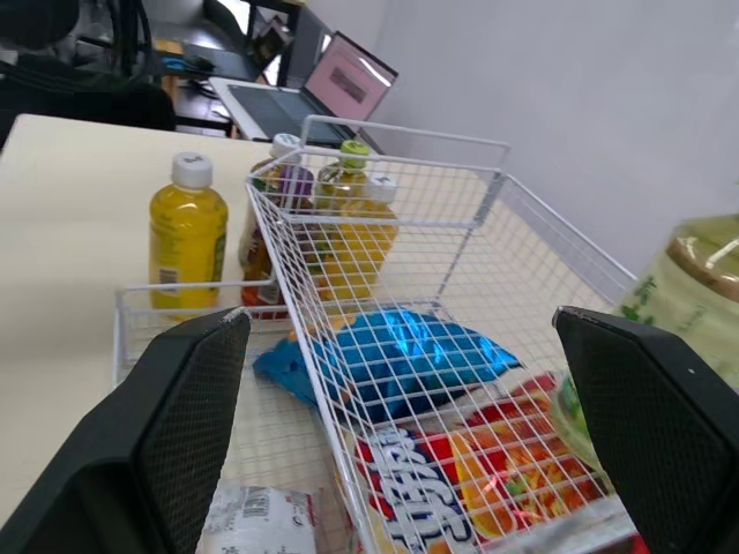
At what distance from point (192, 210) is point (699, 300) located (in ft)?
1.079

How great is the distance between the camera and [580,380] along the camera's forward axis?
95 millimetres

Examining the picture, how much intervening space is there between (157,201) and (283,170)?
0.112 metres

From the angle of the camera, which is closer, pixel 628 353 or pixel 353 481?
pixel 628 353

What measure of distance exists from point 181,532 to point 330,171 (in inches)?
16.53

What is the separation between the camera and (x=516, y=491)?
26.9 cm

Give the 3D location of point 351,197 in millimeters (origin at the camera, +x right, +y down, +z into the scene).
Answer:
(-19, -71, 402)

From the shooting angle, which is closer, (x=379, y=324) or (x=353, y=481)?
(x=353, y=481)

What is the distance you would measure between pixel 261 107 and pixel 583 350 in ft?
3.921

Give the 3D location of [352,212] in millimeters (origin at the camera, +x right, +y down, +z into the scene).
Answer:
(-19, -59, 414)

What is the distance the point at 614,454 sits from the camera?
8.2 centimetres

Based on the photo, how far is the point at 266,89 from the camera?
1.265 m

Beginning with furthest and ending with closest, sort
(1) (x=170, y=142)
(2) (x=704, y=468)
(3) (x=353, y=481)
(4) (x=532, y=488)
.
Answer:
(1) (x=170, y=142), (4) (x=532, y=488), (3) (x=353, y=481), (2) (x=704, y=468)

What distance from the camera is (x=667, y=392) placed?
0.221 ft

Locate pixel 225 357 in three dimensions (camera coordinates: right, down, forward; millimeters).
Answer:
(-28, 15, 85)

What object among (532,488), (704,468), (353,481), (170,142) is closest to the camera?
(704,468)

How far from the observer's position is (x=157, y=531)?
0.206 ft

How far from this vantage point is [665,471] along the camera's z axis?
0.068 meters

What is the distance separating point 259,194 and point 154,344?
9.57 inches

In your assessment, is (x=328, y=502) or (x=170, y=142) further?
(x=170, y=142)

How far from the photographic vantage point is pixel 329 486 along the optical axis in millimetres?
323

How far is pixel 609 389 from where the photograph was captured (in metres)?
0.083
